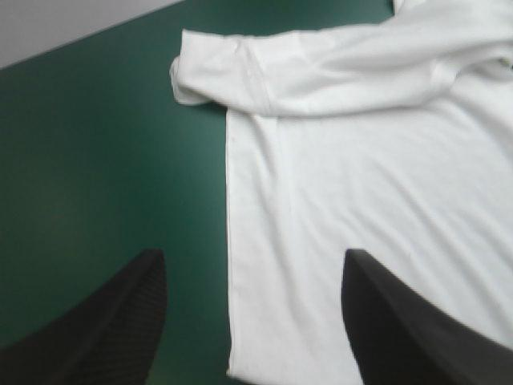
<question>For alignment with the T-shirt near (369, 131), what lateral step should the arm take? Answer in a sentence.</question>
<answer>The lateral offset of the T-shirt from the gripper fingertips is 13.9 cm right.</answer>
<question>Under 20 cm from my fingertips to the sleeve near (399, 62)?</question>
<answer>No</answer>
<question>How far does the arm still need to advance before the fingertips are even with the T-shirt? Answer in a sentence.</question>
<answer>Looking down the gripper's axis, the fingertips are behind the T-shirt by 35.4 cm.</answer>
